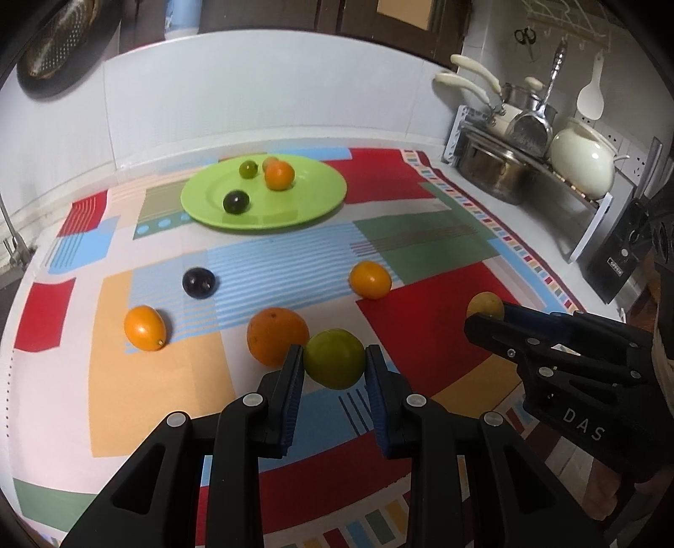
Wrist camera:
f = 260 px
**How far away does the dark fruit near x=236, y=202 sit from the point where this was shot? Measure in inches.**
Estimated at 10.3 inches.

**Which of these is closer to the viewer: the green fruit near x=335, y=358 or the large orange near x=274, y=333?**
Should be the green fruit.

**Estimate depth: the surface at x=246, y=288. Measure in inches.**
I'd estimate 8.3 inches.

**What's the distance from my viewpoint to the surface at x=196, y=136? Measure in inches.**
Somewhere near 13.0 inches.

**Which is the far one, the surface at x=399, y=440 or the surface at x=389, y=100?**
That would be the surface at x=389, y=100.

